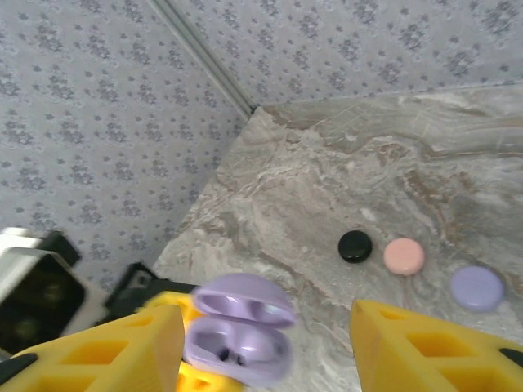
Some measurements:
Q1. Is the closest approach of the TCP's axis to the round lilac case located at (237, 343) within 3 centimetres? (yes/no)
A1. No

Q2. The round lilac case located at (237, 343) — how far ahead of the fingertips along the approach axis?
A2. 2.4 centimetres

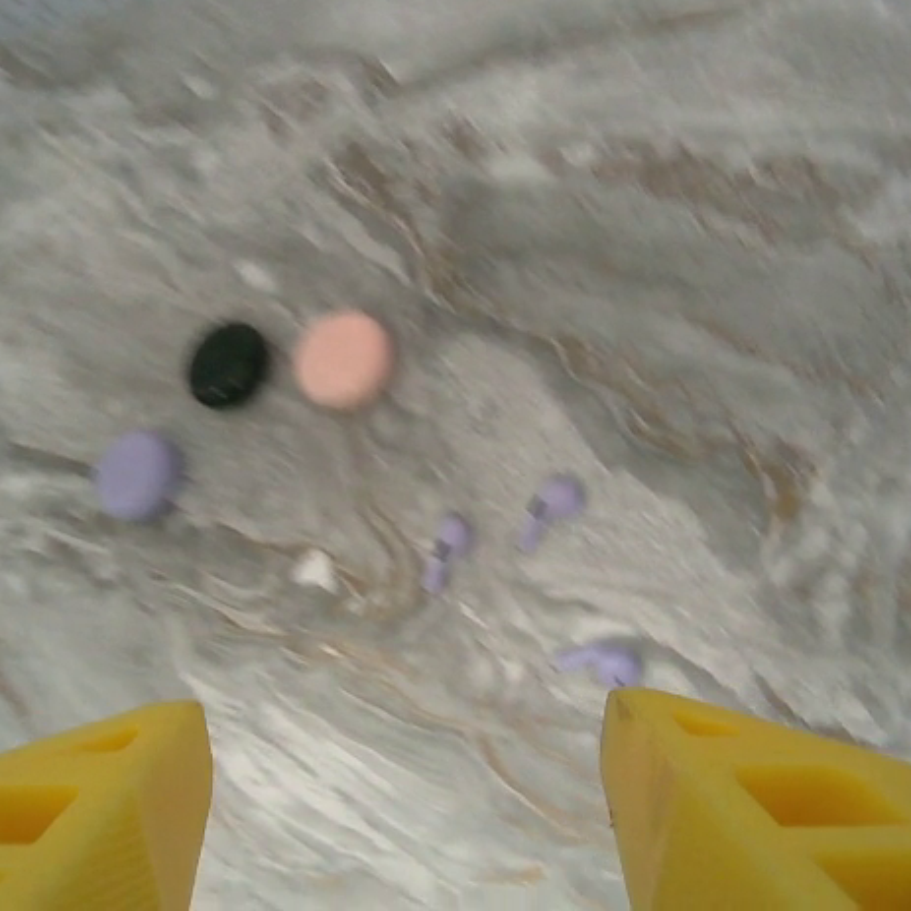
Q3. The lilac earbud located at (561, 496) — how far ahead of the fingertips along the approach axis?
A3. 20.4 centimetres

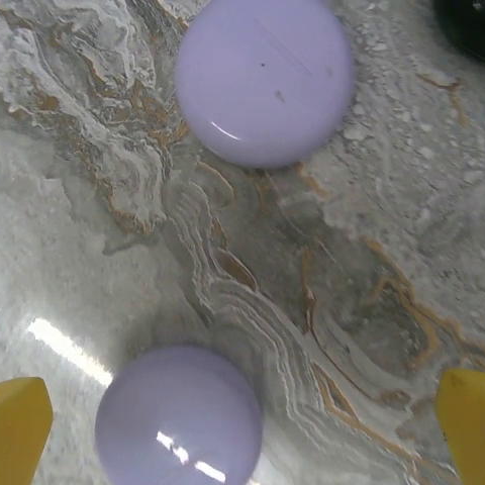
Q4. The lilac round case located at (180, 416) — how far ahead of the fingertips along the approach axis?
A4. 0.9 centimetres

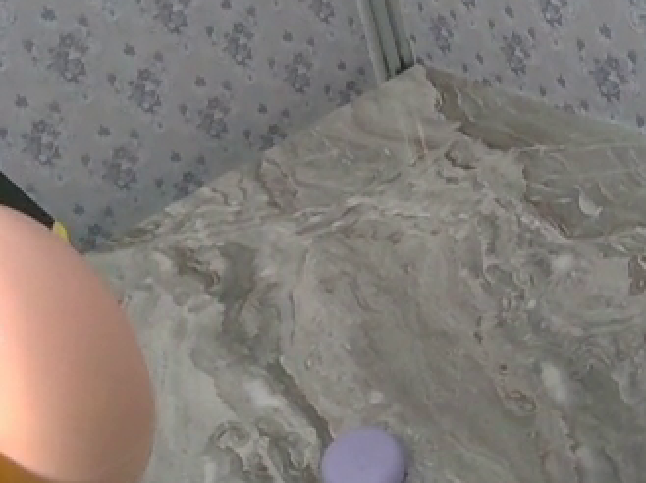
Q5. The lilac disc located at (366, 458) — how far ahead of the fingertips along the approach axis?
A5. 25.9 centimetres

